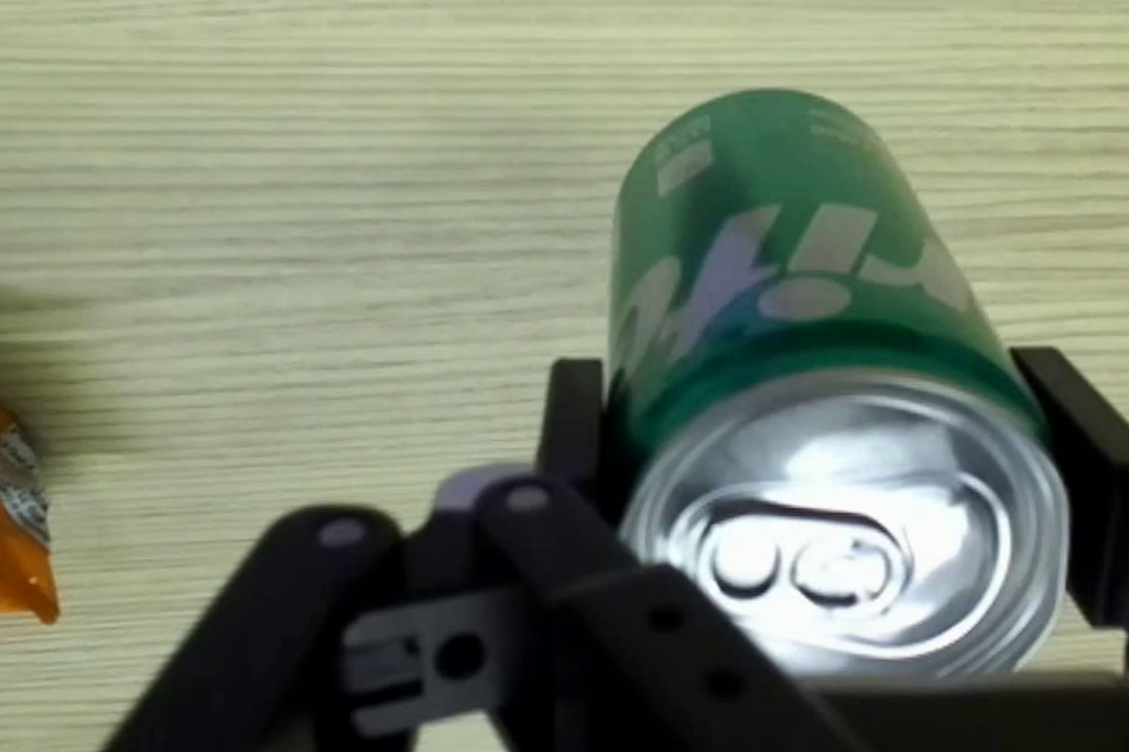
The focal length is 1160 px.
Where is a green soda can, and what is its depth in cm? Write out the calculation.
Position in the image: (825, 415)
Endpoints: (610, 403), (1014, 369)
Size in the image = sqrt((1014 - 610)**2 + (403 - 369)**2) = 405 px
Actual size ~ 4.9 cm
Depth = focal length * actual size / size in the image = 1160 * 4.9 / 405 = 14.0 cm
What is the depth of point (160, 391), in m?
0.351
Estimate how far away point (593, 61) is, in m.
0.317
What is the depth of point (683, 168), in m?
0.185
